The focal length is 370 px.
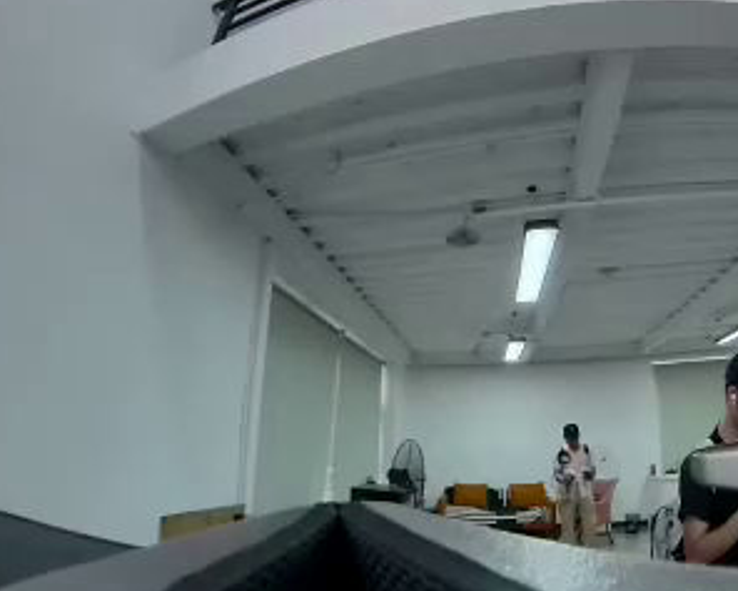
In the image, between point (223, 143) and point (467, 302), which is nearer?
point (223, 143)

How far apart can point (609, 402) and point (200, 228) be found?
619.2cm

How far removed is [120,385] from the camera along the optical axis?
52.41 inches

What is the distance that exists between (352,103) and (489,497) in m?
5.855

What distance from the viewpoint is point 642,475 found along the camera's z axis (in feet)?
15.972

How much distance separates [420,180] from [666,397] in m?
5.708

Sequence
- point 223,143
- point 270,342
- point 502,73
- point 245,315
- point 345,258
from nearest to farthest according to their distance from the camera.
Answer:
point 502,73 → point 223,143 → point 245,315 → point 270,342 → point 345,258

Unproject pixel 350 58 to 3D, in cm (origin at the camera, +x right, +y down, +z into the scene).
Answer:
(-5.3, -85.7, 124.6)

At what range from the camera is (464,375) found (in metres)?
6.170

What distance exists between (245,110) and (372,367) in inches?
176.15

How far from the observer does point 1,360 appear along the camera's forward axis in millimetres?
872

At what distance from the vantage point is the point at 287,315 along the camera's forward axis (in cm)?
316.9

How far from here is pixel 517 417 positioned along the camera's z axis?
571.0 cm

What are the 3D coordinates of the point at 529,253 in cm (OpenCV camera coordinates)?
(103.8, -27.9, 236.6)

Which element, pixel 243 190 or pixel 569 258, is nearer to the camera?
pixel 243 190

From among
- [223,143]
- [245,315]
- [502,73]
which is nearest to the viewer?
[502,73]

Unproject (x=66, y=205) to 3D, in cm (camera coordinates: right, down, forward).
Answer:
(-113.6, -36.1, 115.6)

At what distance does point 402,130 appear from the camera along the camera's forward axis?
195.8 cm

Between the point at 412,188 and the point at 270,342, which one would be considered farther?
the point at 270,342

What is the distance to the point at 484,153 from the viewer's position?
2.061 metres

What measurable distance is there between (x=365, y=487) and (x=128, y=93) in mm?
3019

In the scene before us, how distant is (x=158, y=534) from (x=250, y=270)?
64.30 inches

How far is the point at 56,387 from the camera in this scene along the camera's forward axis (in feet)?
3.448
